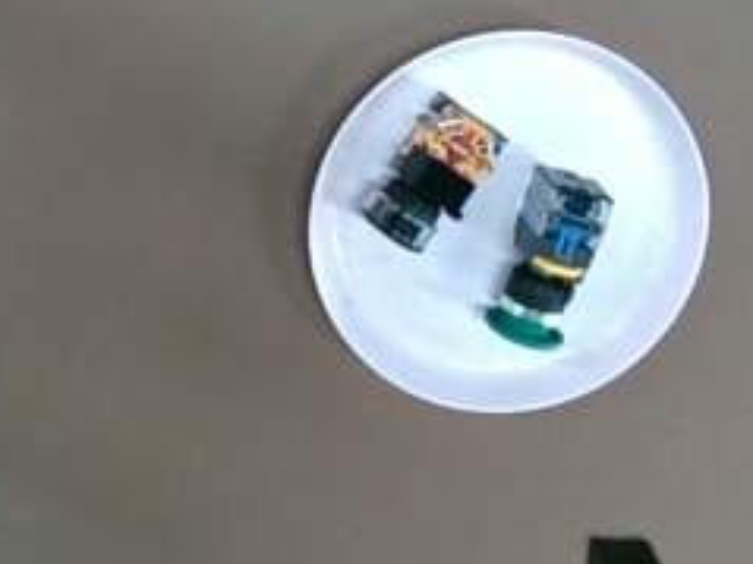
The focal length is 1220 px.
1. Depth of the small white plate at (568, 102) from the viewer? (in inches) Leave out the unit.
22.2
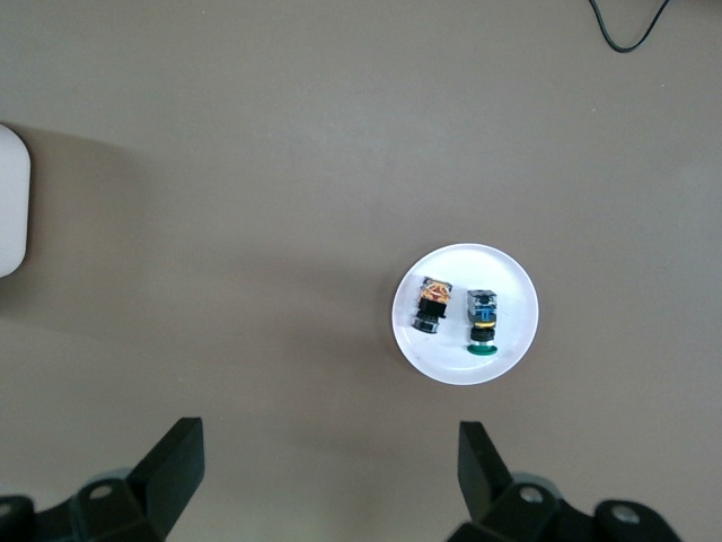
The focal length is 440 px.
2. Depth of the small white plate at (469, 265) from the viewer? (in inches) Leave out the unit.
22.1
